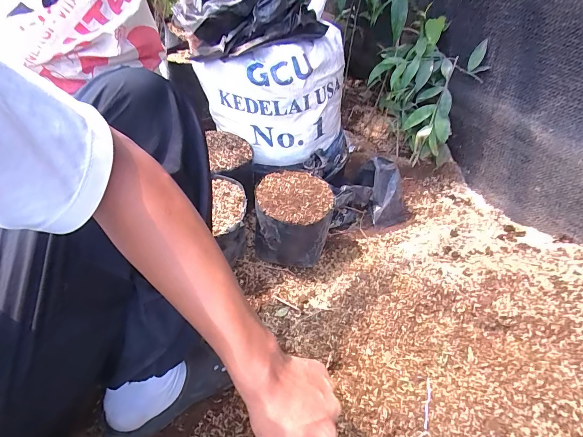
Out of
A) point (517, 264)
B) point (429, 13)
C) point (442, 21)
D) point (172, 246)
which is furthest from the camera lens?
point (429, 13)

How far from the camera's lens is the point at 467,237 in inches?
29.04

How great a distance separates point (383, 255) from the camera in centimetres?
72.4

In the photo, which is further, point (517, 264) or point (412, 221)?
point (412, 221)

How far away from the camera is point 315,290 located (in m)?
0.687

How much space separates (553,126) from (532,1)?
270mm

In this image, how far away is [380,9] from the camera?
0.967 meters

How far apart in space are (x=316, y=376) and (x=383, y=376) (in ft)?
0.830

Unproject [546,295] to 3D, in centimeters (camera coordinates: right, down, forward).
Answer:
(43.0, 13.0, 54.6)

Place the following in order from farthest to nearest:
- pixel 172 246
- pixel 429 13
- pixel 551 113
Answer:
1. pixel 429 13
2. pixel 551 113
3. pixel 172 246

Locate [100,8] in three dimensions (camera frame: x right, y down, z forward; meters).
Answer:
(-0.398, -0.438, 0.676)

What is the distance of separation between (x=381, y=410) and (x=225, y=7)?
82.4 centimetres

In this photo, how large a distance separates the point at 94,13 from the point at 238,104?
1.085 feet

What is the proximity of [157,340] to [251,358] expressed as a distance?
0.159 meters

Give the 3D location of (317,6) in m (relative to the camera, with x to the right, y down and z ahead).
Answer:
(0.070, -0.575, 0.877)

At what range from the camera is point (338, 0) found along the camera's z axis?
1.168 m

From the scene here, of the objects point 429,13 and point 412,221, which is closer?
point 412,221

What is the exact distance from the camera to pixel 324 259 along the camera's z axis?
2.491ft

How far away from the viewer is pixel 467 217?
2.633 ft

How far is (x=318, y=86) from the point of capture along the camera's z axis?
0.779m

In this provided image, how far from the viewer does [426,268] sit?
0.636 meters

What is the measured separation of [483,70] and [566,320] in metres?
0.637

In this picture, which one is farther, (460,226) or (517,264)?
(460,226)
